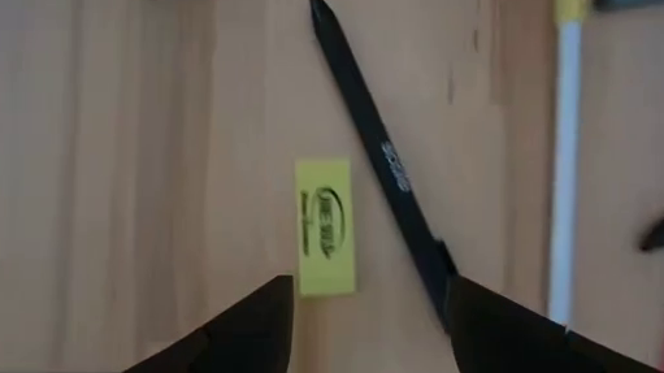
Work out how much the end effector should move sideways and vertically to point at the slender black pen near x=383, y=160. I'd say 0.006 m to the right and 0.025 m up.
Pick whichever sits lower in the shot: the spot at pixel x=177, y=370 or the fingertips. The spot at pixel x=177, y=370 is lower in the shot.
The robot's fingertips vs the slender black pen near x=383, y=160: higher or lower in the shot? In the shot, the robot's fingertips appear lower than the slender black pen near x=383, y=160.
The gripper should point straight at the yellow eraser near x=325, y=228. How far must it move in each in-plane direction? 0.015 m to the left and 0.002 m up to line up with the yellow eraser near x=325, y=228.
